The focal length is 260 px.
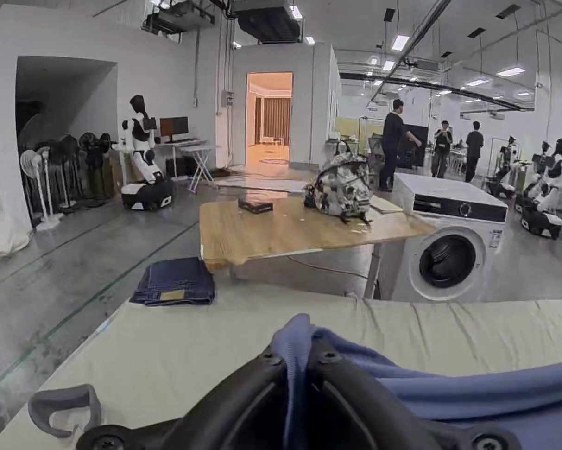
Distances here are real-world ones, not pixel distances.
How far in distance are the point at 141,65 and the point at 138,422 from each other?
18.020ft

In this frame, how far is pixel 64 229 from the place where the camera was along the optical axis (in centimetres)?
273.6

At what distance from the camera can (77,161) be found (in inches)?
139.98

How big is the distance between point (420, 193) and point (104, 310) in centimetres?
214.7

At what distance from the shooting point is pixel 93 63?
10.307 feet

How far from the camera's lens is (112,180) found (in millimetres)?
3981

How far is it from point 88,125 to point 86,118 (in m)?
0.17

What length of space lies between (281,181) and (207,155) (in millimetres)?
1781

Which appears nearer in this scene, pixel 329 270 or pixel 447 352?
pixel 447 352

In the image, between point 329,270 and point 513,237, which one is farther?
point 513,237

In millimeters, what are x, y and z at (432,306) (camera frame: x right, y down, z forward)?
(542, 295, 816)

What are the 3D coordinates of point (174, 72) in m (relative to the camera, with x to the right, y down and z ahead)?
(-2.345, -3.307, 4.857)

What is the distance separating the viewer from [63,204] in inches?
137.43

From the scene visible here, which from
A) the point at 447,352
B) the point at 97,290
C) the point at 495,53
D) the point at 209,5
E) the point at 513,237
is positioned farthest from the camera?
the point at 495,53

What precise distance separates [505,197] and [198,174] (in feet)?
23.08

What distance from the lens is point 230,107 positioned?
235.81 inches

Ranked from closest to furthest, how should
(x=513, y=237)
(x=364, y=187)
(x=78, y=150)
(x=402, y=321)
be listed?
1. (x=402, y=321)
2. (x=364, y=187)
3. (x=513, y=237)
4. (x=78, y=150)

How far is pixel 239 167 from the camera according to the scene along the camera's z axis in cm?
621.6

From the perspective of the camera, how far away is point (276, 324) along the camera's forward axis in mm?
746

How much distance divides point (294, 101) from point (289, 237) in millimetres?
5616

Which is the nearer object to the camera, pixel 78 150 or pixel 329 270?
pixel 329 270

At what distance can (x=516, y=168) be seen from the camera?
15.243 ft

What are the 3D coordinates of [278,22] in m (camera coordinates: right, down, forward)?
(-0.091, -3.968, 4.205)
